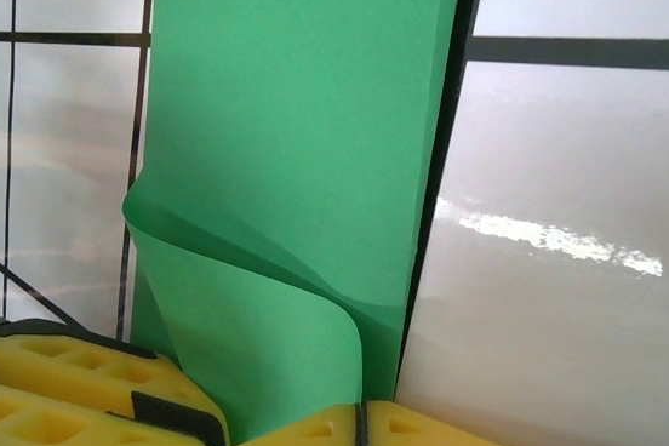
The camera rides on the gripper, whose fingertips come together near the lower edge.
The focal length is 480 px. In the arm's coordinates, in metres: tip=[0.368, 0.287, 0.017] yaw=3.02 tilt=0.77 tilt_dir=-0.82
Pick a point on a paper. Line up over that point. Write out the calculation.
Paper: pixel (304, 138)
Going straight down, the gripper lands at: (375, 422)
Offset right in the image ~ -0.013 m
Offset up in the image ~ 0.058 m
Image right, in the arm's axes = (cos(yaw), sin(yaw)) = (cos(3.02), sin(3.02)) = (-0.993, 0.121)
Image up, in the arm's axes = (-sin(yaw), cos(yaw)) = (-0.121, -0.993)
Move = offset right * image right + offset up * image up = -0.013 * (-0.993, 0.121) + 0.058 * (-0.121, -0.993) = (0.006, -0.059) m
New position = tip + move = (0.368, 0.287) + (0.006, -0.059) = (0.374, 0.228) m
Distance to move = sqrt(0.006**2 + (-0.059)**2) = 0.059 m
Lined up before the move (within 0.02 m)? 0.059 >= 0.02, so no
